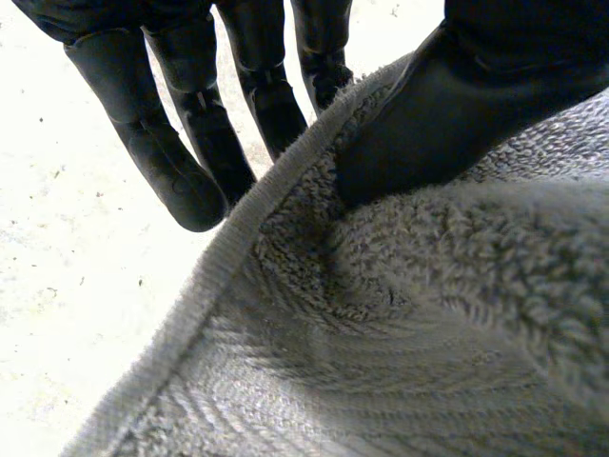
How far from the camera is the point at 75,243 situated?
1.485ft

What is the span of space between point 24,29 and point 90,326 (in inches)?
14.45

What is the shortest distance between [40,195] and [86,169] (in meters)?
0.06

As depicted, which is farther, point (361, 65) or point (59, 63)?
point (361, 65)

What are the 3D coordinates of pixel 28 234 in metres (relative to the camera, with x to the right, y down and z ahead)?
(-0.325, 0.004, 0.434)

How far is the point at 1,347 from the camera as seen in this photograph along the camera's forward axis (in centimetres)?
41.8

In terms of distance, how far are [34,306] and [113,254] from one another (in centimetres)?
10.1

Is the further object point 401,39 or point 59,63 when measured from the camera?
point 401,39

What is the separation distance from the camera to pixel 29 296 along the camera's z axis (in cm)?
43.1

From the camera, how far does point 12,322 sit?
1.389 ft

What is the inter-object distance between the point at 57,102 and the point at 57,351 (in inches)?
11.89

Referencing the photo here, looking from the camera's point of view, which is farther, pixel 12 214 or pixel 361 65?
pixel 361 65

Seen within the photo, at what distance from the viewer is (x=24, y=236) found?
43.2cm

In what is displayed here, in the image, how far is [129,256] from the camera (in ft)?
1.56

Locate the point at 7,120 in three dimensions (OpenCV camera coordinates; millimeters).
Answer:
(-349, -130, 433)

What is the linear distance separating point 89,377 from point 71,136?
29.6 cm

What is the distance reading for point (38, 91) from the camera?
44.7cm

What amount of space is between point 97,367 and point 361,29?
25.47 inches

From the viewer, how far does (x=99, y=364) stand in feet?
1.49

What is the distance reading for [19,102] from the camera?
439mm

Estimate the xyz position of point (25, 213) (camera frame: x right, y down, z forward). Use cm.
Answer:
(-32.9, -2.1, 43.4)
